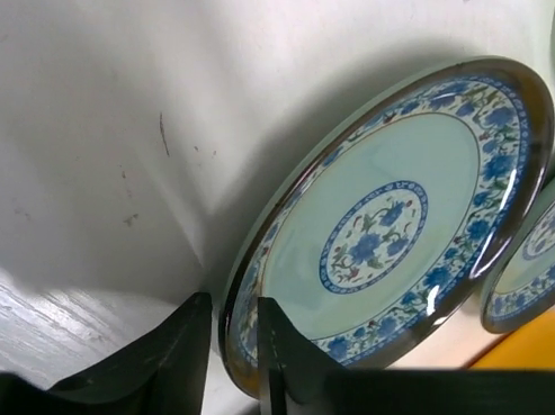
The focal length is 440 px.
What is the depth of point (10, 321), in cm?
11.6
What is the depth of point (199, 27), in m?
0.095
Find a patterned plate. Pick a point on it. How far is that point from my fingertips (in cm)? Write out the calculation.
Where the fingertips would meet: at (229, 303), depth ≈ 14.9 cm
Patterned plate: at (378, 235), depth ≈ 17.4 cm
Ahead = object depth − fingertip depth = 17.4 − 14.9 = 2.5 cm
Right of the fingertips ≈ 5.8 cm
Down from the fingertips ≈ -2.4 cm
Total distance = √(ahead² + right² + down²) = √(2.5² + 5.8² + (-2.4)²) = 6.8 cm
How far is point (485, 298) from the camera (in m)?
0.250
